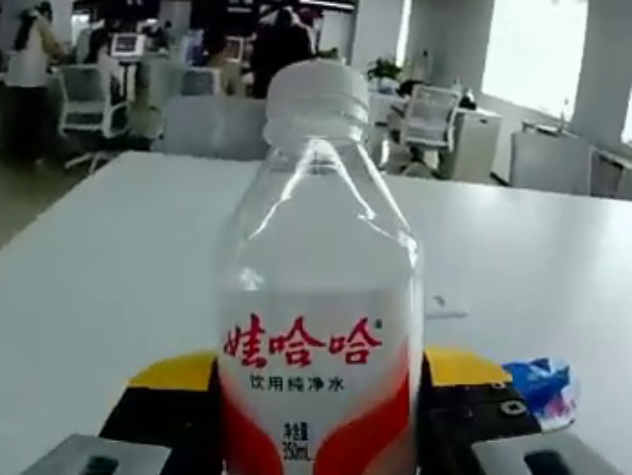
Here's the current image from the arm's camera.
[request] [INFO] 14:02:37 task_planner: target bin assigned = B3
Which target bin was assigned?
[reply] The assigned target bin is B3.
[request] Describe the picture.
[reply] A gripper with yellow and black parts is at a clear bottle with a red and white label on a white table, with office chairs, desks and people in the background.
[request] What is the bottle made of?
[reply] Clear plastic
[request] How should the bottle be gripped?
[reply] Gently around the sides, without crushing it
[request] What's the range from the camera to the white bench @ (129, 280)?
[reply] 49.1 centimetres
